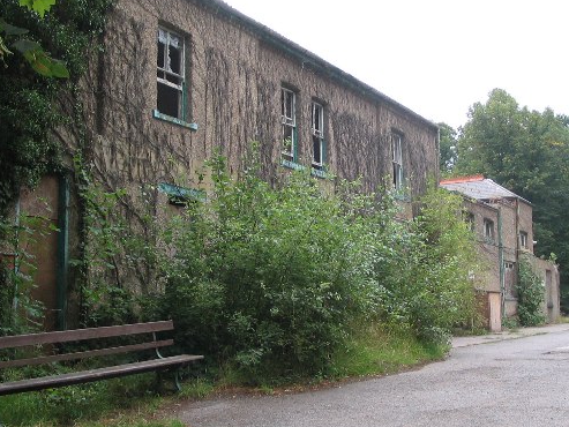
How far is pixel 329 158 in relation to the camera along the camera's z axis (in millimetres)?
18222

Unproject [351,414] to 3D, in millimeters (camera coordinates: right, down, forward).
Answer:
(688, 2071, 7647)

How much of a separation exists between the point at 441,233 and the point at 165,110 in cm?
1000

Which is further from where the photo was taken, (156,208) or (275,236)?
(156,208)

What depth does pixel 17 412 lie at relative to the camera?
7.27 meters

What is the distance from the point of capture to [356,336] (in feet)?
38.7

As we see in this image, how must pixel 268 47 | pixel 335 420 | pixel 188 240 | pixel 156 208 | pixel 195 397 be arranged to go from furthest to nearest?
pixel 268 47, pixel 156 208, pixel 188 240, pixel 195 397, pixel 335 420

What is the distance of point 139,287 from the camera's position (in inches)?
457

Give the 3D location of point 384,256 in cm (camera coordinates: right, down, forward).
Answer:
(186, 80, 1367)

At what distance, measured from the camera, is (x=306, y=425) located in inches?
280

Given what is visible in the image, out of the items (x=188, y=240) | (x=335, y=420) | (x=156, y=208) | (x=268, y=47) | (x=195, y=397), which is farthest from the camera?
(x=268, y=47)

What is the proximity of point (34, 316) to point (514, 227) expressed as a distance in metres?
27.7

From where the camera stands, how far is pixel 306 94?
57.1 ft

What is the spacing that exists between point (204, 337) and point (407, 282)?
17.4 feet

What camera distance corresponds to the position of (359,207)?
12984 millimetres

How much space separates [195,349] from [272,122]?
23.3ft

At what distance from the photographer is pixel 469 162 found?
50866mm

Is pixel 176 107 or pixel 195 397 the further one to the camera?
pixel 176 107

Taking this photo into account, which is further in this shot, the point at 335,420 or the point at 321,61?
the point at 321,61

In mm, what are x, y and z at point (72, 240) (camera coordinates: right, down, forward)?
(-3181, 406, 10993)

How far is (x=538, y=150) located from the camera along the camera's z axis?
159ft

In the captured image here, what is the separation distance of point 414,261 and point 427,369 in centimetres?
266

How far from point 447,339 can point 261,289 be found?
5.84 meters
